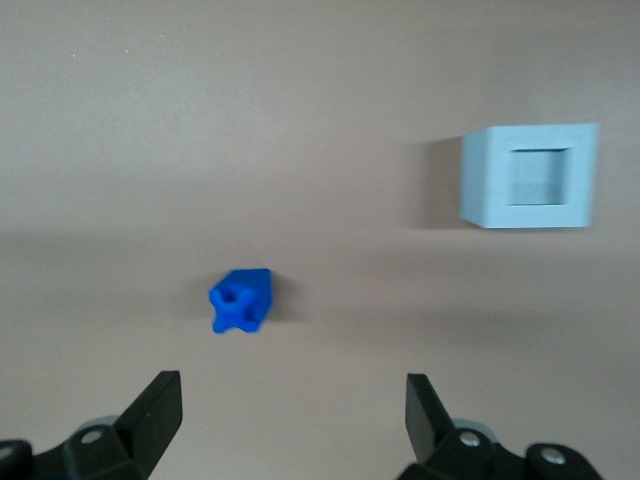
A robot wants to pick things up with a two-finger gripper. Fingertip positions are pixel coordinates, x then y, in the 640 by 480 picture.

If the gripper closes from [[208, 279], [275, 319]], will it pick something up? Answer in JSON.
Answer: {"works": true}

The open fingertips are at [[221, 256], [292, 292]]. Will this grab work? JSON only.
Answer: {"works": false, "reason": "slips"}

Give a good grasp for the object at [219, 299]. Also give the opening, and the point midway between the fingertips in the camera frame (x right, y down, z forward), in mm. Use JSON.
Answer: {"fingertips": [[234, 267], [244, 336]], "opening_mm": 73, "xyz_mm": [-86, 63, 393]}

